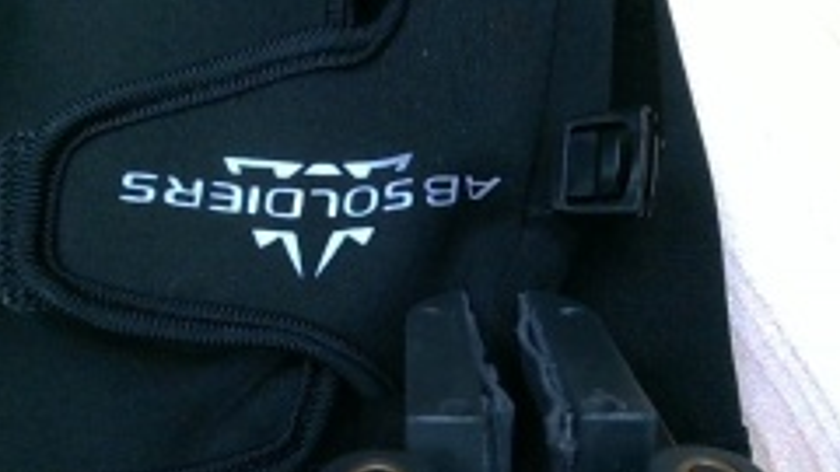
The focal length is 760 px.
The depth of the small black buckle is 8.7 centimeters.
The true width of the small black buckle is 1.0 centimeters.
